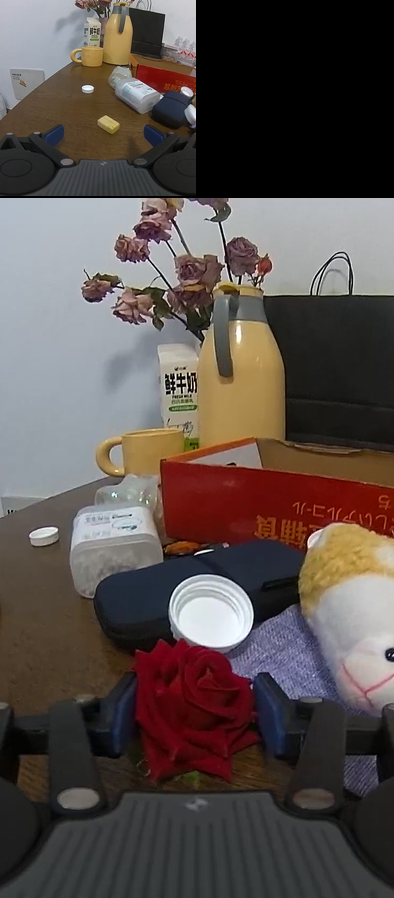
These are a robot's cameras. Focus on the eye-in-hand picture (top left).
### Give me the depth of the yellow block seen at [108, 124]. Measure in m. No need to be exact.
0.19 m

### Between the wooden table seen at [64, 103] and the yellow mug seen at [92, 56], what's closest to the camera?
The wooden table

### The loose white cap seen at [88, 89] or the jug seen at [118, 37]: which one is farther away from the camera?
The jug

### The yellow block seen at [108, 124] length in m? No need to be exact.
0.04 m

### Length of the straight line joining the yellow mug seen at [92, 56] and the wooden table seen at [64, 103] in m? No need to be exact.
0.30 m

